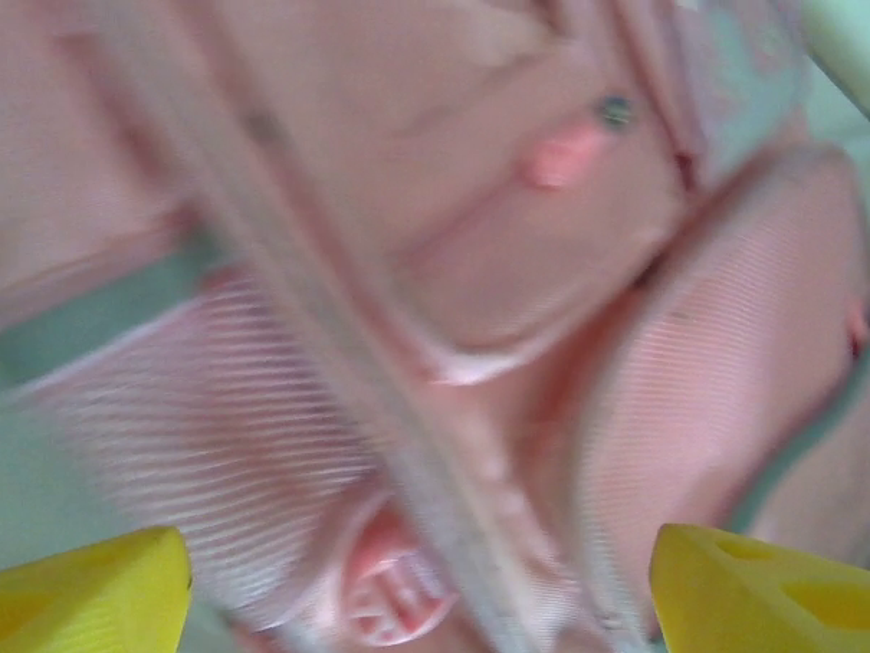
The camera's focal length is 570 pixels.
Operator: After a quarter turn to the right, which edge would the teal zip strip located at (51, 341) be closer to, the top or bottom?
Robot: top
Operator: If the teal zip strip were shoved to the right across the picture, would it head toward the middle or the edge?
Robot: the middle
